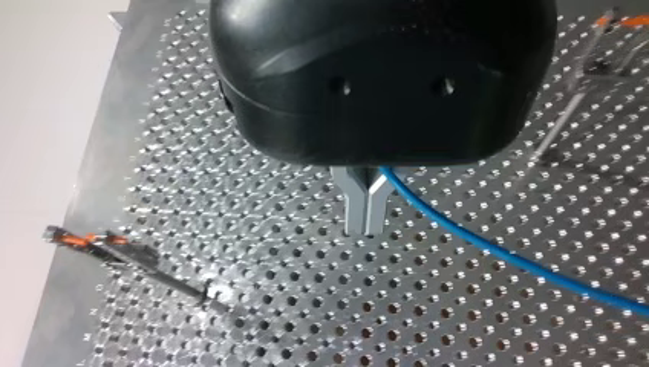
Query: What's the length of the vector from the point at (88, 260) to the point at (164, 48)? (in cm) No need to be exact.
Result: 22 centimeters
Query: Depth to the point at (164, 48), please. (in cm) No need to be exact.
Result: 48 centimeters
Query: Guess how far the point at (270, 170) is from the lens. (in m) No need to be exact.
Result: 0.42 meters
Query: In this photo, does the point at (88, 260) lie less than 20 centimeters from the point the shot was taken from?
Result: no
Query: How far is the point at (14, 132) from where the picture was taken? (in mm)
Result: 1314 millimeters
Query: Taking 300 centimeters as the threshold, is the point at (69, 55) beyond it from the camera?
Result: no
